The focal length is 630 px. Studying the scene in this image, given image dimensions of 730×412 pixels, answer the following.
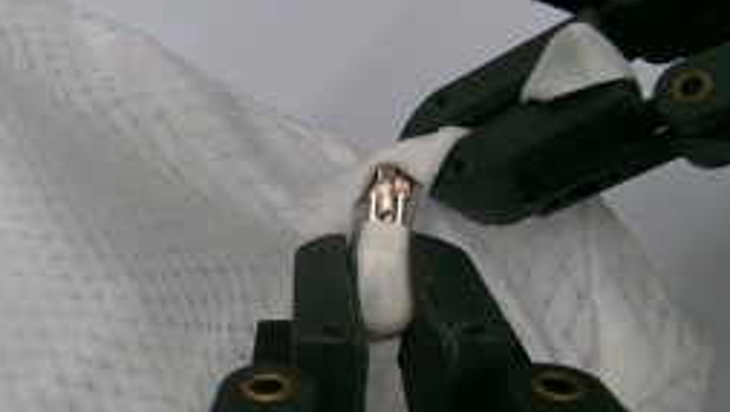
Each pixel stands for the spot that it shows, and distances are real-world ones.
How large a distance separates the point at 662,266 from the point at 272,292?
0.12m

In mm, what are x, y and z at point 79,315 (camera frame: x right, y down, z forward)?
(-77, 29, 161)

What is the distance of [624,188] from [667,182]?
0.02 m

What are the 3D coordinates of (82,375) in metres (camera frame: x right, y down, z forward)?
(-0.072, 0.043, 0.150)

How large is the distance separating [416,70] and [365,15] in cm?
3.7

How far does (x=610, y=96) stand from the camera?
112 millimetres

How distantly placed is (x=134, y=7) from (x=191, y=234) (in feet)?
0.38

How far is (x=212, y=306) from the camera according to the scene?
167mm

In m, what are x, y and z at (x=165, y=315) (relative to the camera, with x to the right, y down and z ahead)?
(-0.054, 0.030, 0.164)

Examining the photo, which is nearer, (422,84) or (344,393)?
(344,393)

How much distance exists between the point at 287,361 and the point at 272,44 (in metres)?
0.18

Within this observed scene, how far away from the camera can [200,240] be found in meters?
0.18

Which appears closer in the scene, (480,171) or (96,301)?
(480,171)

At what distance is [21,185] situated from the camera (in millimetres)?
184

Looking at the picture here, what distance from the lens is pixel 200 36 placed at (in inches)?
9.41

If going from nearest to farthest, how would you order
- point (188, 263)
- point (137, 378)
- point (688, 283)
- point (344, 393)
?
point (344, 393), point (137, 378), point (188, 263), point (688, 283)

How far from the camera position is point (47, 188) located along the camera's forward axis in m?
0.18

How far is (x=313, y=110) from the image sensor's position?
223mm

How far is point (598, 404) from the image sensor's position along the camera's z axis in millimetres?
66

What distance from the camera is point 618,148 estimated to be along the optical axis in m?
0.11

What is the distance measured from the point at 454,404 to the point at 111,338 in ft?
0.38

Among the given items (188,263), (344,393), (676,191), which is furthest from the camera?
(676,191)

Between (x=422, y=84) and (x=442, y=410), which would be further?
(x=422, y=84)
